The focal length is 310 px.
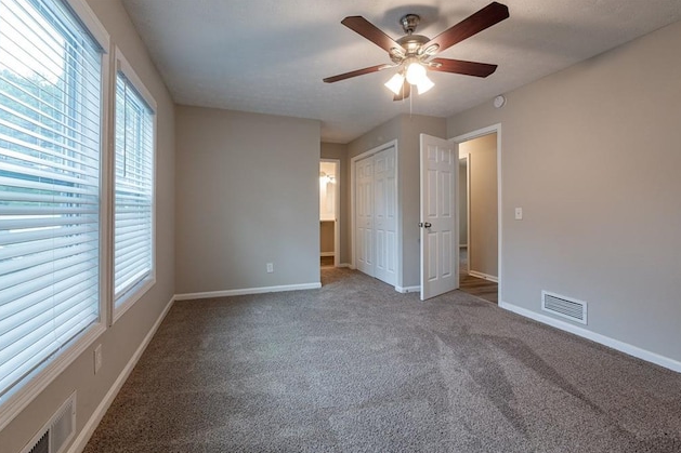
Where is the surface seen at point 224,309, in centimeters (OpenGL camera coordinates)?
(-127, -91, -336)

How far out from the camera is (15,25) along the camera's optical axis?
105 cm

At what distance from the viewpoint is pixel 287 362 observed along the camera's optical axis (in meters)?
2.18

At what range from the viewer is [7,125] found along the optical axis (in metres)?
1.01

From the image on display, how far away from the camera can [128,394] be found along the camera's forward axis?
1.79 m

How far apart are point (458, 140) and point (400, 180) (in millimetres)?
928

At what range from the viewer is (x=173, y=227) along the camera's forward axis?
3.62 metres

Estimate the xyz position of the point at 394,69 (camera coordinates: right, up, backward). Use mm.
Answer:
(490, 1421, -2781)

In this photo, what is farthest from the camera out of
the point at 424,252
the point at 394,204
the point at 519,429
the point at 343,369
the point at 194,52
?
the point at 394,204

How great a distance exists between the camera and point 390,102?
3.67m

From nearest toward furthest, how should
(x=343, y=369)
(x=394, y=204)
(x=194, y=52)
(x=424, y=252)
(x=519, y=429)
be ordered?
1. (x=519, y=429)
2. (x=343, y=369)
3. (x=194, y=52)
4. (x=424, y=252)
5. (x=394, y=204)

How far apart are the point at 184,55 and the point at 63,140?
1.57 meters

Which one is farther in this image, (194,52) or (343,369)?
(194,52)

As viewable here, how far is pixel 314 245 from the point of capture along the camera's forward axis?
167 inches

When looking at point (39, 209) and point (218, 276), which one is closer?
point (39, 209)

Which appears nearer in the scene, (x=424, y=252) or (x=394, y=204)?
(x=424, y=252)

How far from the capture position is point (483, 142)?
497cm

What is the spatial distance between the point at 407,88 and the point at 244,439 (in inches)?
104

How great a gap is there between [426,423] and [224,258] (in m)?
3.10

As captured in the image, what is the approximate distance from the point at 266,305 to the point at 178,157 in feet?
6.81

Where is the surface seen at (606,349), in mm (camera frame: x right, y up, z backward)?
(2088, -968, -2401)

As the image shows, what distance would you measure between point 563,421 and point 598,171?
2029 mm

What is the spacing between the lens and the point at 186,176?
3747mm
